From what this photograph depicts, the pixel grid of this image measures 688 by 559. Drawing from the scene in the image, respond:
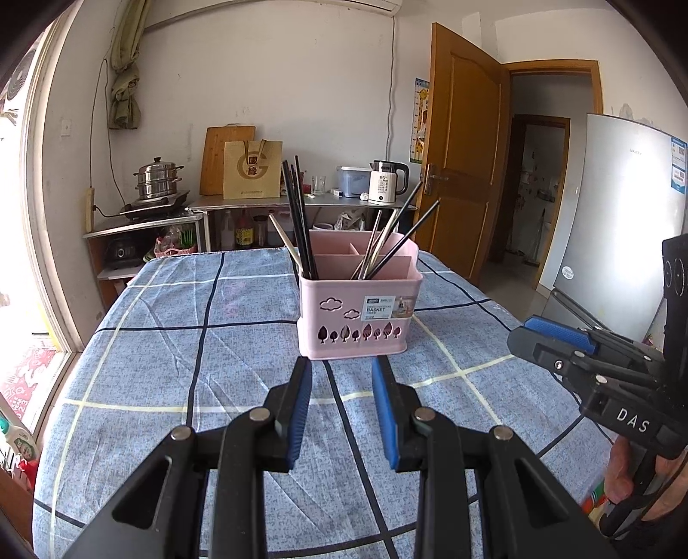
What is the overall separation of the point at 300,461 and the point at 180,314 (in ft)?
1.003

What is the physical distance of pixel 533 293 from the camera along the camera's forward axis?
7.702 ft

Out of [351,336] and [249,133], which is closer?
[351,336]

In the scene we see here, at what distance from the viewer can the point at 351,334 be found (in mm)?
329

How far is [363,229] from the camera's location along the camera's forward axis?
1.677 metres

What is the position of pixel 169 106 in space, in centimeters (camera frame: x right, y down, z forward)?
(-106.2, -117.6, 106.7)

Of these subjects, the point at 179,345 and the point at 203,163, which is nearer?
the point at 179,345

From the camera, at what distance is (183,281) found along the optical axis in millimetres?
476

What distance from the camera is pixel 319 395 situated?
277 mm

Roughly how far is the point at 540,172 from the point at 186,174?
4.214 metres

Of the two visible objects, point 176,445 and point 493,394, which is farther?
point 493,394

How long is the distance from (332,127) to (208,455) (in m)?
1.799

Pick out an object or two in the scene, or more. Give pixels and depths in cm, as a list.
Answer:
- wooden door (462,159): 135.8 cm
- pink basket (359,316): 31.7 cm
- steel steamer pot (157,179): 103.1 cm
- paper bag (253,170): 123.2 cm
- white kettle (385,183): 128.1 cm
- blue checked cloth (172,366): 28.1 cm

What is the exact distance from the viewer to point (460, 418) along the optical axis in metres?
0.253

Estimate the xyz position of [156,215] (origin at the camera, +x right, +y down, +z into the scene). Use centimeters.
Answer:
(-90.1, -39.4, 102.6)

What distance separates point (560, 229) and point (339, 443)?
3037 mm

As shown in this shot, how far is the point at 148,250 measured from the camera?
116.9cm

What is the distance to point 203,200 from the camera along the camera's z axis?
1.241m
